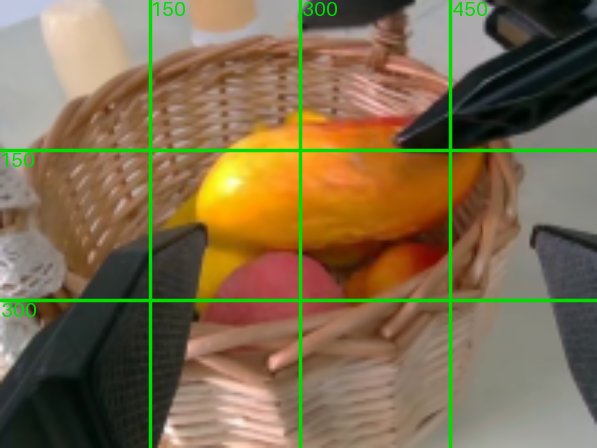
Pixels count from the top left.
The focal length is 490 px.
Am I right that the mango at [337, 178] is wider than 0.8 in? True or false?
True
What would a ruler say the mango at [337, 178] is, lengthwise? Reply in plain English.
Approximately 4.4 in.
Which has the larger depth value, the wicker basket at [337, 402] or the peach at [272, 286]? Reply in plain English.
My answer is the peach.
